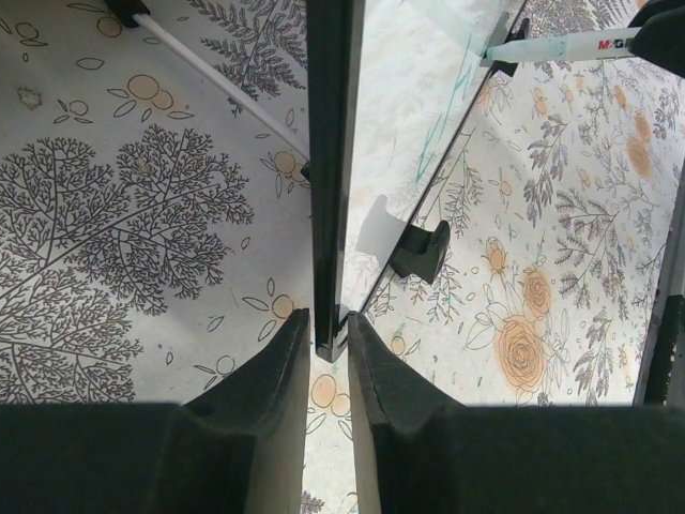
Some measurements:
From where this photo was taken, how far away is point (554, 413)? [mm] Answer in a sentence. It's roughly 33 mm from the lens.
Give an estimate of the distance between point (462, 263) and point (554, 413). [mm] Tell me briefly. approx 213 mm
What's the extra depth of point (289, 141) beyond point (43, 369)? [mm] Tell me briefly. By about 65 mm.
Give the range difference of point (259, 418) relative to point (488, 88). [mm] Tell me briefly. -226 mm, approximately.
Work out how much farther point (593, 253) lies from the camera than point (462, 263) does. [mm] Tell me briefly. Around 78 mm, I think.
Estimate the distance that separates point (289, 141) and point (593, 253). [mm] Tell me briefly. 237 mm or so.
